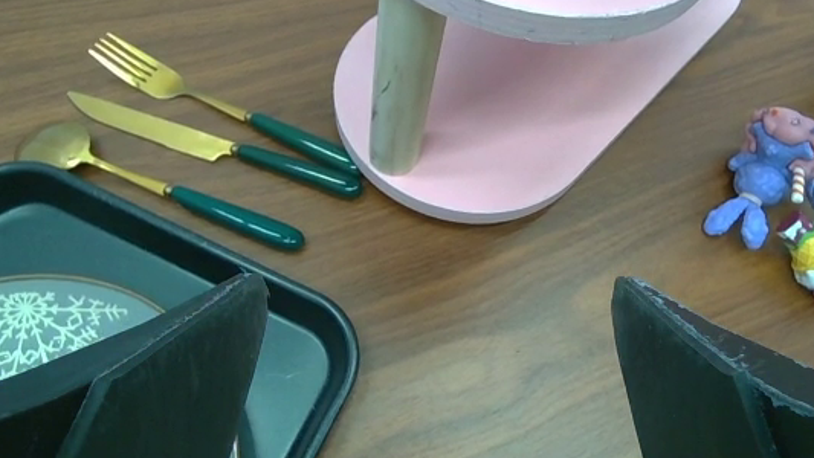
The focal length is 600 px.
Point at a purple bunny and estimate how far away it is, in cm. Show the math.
Position in the image: (785, 139)
Edges: (741, 232), (800, 114)
Size in the image = sqrt((800 - 741)**2 + (232 - 114)**2) = 132 px
True size ~ 8.6 cm
Distance = focal length * true size / size in the image = 600 * 8.6 / 132 = 39.1 cm
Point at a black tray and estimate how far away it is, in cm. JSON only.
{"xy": [41, 222], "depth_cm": 33.4}
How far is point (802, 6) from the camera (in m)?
0.543
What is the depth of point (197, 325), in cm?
10.8
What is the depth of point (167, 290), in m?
0.329
